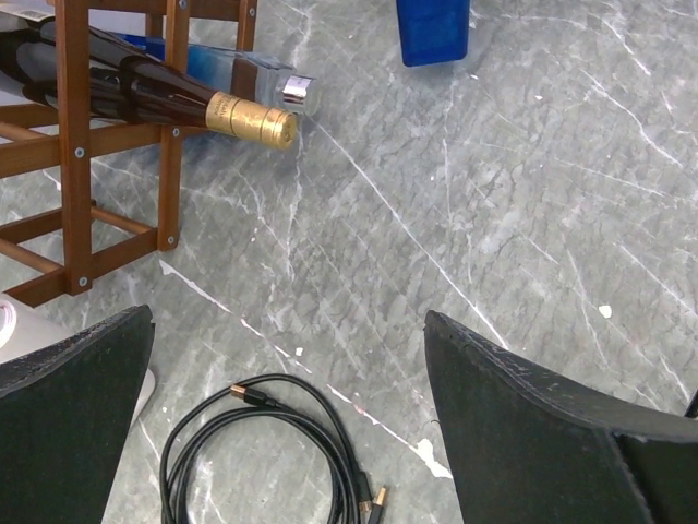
What distance separates pixel (5, 33) from the camera?
[a] 73.5 centimetres
[b] 8.2 centimetres
[c] 17.0 centimetres
[d] 35.4 centimetres
-> [d] 35.4 centimetres
If I'm looking through this camera, how far away is pixel (232, 477)?
[a] 25.8 centimetres
[b] 51.3 centimetres
[c] 36.4 centimetres
[d] 18.3 centimetres
-> [c] 36.4 centimetres
Which is the more distant of pixel (285, 435) and pixel (140, 198)?
[a] pixel (140, 198)
[b] pixel (285, 435)
-> [a] pixel (140, 198)
